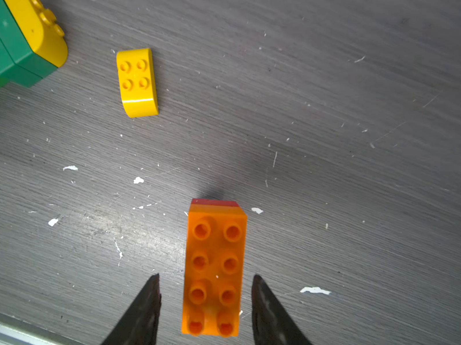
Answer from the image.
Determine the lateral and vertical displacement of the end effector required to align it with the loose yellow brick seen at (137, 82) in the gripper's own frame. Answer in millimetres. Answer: Left by 71 millimetres, up by 78 millimetres.
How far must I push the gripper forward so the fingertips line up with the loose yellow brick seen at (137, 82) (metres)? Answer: Roughly 0.141 metres.
